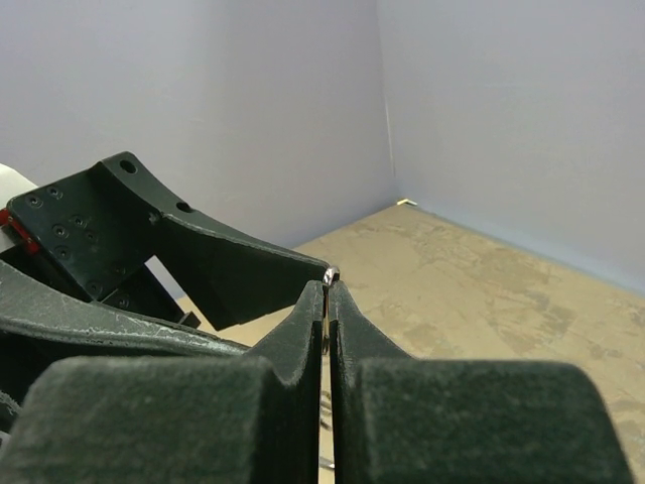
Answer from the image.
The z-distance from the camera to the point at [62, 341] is 11.5 cm.
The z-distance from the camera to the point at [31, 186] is 17.1 cm.
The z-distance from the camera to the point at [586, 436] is 3.0 cm.
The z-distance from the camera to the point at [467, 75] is 62.0 cm.
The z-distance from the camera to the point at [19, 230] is 15.1 cm.
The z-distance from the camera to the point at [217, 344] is 12.1 cm.
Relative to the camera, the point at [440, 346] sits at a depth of 46.8 cm.
